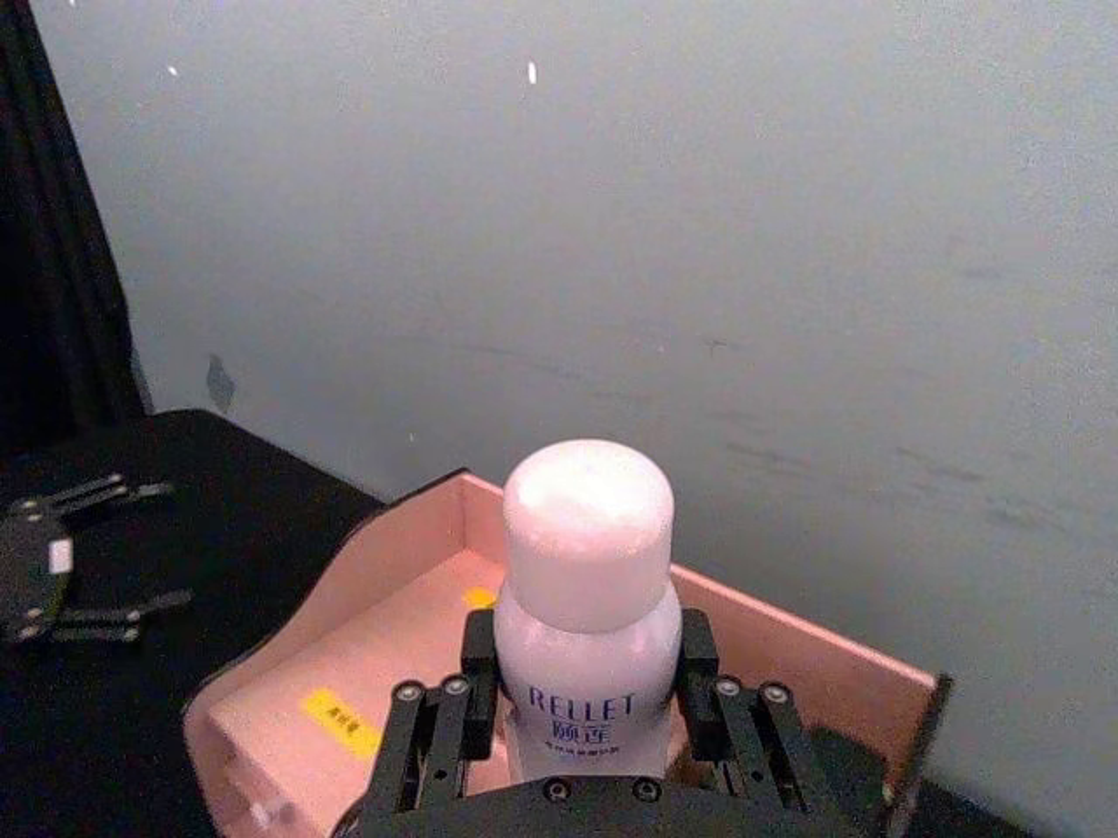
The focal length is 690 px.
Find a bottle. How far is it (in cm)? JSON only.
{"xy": [587, 603], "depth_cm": 12.6}
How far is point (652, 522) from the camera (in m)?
0.125
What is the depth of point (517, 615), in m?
0.138
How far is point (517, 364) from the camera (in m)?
0.490
